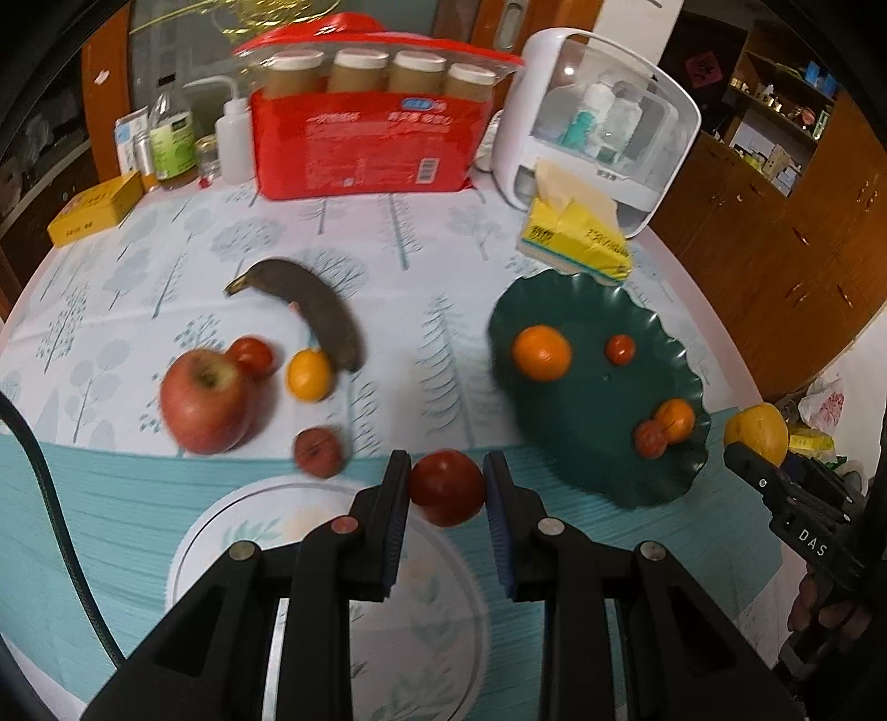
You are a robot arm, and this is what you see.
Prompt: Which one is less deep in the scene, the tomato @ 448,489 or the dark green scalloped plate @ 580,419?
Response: tomato

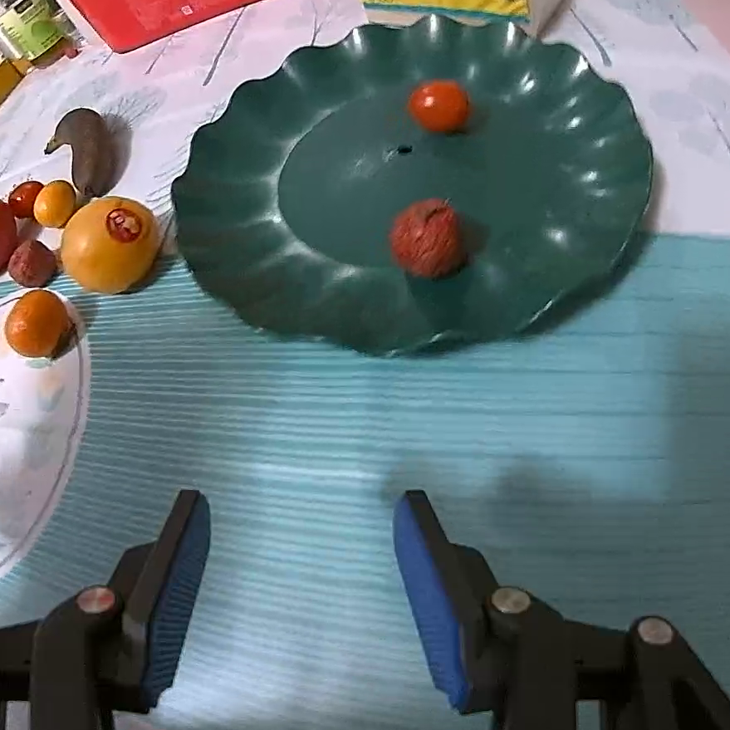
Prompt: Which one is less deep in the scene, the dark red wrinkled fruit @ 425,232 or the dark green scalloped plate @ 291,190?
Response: dark red wrinkled fruit

